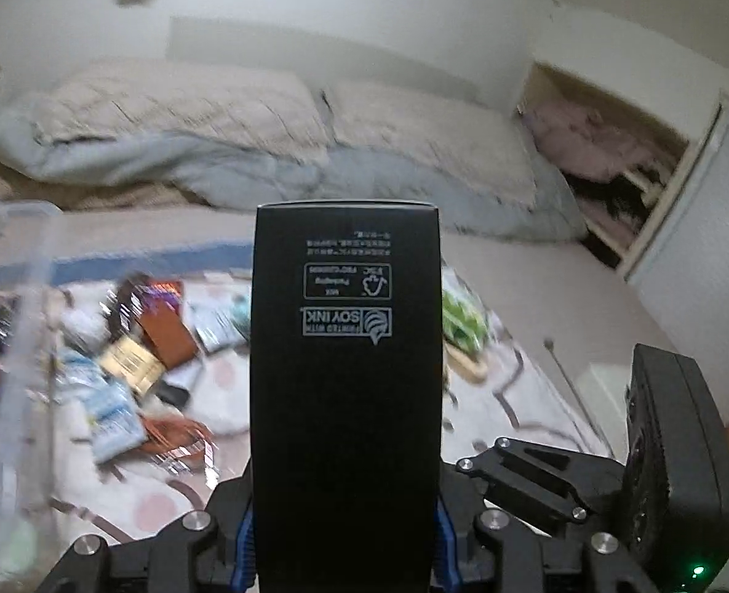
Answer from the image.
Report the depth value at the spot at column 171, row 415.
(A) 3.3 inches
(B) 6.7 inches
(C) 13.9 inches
C
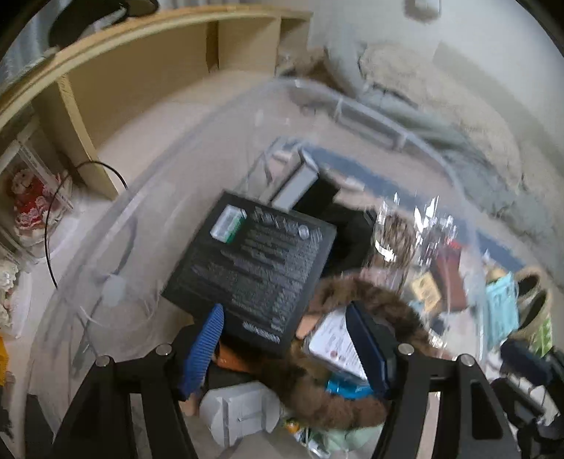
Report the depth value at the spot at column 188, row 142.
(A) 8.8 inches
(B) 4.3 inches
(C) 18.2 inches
C
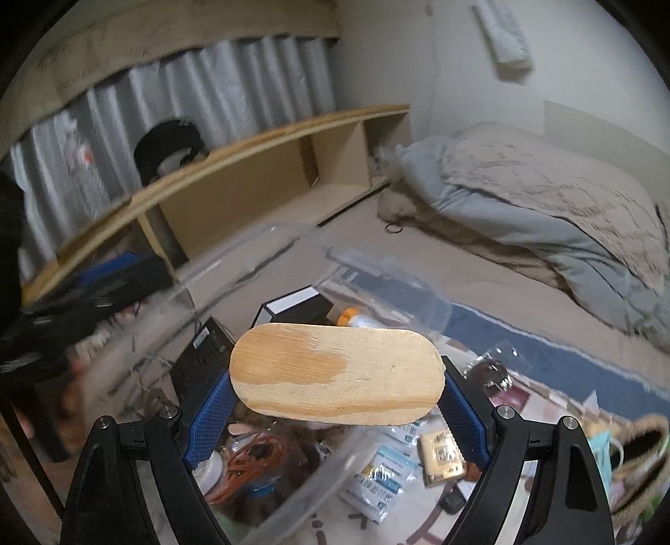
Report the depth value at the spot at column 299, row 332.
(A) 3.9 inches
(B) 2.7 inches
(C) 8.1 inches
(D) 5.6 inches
A
